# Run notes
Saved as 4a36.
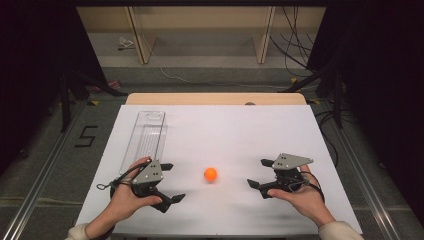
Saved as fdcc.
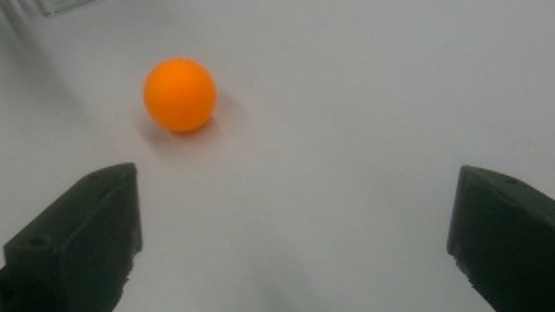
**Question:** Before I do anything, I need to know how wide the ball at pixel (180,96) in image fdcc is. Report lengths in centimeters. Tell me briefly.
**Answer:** The ball at pixel (180,96) in image fdcc: about 4.0 centimeters.

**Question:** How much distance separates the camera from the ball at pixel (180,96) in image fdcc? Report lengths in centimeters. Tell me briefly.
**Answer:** 21.4 centimeters or so.

